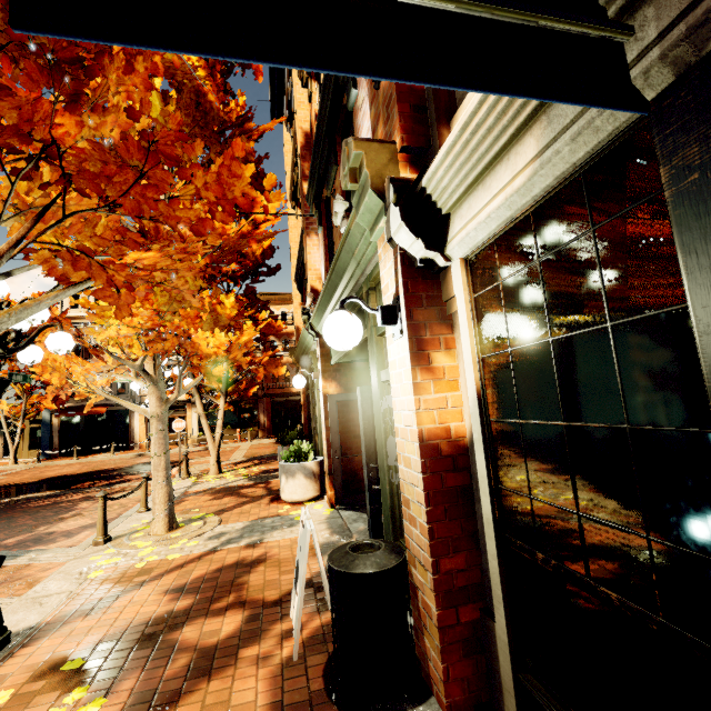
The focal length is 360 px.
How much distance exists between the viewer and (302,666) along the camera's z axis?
291 cm

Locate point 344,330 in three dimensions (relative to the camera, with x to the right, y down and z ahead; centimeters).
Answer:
(-8, -18, 256)

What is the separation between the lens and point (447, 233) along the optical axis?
2.49m

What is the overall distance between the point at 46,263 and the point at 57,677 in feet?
11.7

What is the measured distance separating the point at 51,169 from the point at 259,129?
24.0ft

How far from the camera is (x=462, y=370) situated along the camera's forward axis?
2.61 metres

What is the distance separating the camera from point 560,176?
5.24 feet

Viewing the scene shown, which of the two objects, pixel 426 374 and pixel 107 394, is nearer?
pixel 426 374

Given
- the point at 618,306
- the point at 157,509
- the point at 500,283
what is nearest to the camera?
the point at 618,306

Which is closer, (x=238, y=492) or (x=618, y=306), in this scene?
(x=618, y=306)

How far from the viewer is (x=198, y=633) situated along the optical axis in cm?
346

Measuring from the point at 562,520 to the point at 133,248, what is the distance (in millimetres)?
2618

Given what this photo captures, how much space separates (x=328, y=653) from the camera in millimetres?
3035

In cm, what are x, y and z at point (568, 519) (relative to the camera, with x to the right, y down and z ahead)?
(103, 79, 171)

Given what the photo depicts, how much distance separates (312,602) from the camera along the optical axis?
3828 mm

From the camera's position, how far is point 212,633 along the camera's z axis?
344 cm

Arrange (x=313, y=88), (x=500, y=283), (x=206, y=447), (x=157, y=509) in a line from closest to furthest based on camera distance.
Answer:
(x=500, y=283)
(x=157, y=509)
(x=313, y=88)
(x=206, y=447)

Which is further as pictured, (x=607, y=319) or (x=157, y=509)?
(x=157, y=509)

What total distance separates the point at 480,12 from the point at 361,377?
6.74 meters

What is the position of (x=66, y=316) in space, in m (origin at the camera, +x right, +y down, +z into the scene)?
(-21.66, -2.95, 26.61)

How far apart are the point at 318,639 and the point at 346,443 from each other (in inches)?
165

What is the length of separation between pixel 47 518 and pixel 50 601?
6162 mm

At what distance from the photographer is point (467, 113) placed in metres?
1.85
